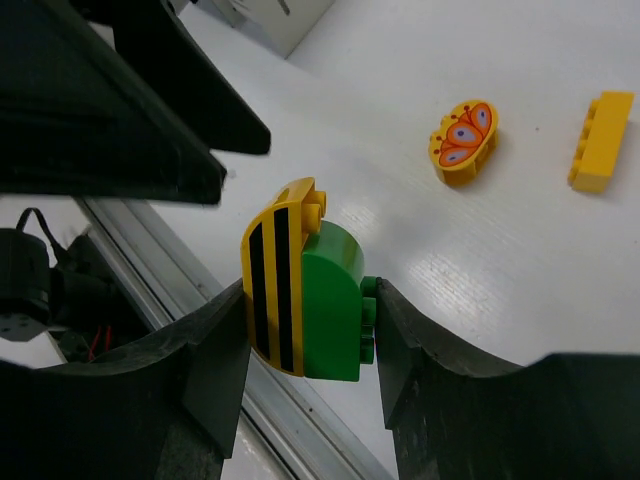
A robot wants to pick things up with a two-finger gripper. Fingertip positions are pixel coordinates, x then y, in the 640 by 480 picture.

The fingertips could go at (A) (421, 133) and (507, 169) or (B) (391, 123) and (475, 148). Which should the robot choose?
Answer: A

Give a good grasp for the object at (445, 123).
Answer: [[421, 139], [508, 163]]

